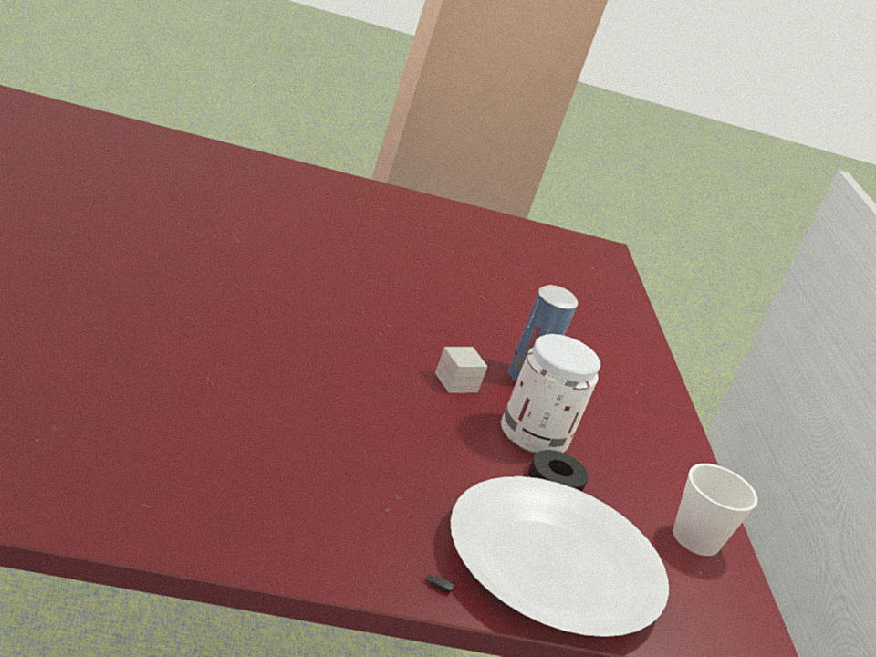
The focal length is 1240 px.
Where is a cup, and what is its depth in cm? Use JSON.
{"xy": [709, 517], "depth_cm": 141.2}
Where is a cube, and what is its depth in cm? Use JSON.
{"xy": [461, 370], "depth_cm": 156.9}
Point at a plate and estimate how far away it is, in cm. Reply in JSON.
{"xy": [559, 556], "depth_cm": 135.8}
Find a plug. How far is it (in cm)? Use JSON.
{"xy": [440, 583], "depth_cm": 125.5}
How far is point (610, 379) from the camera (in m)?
1.745
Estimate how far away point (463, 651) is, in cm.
237.3
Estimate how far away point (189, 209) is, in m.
1.801
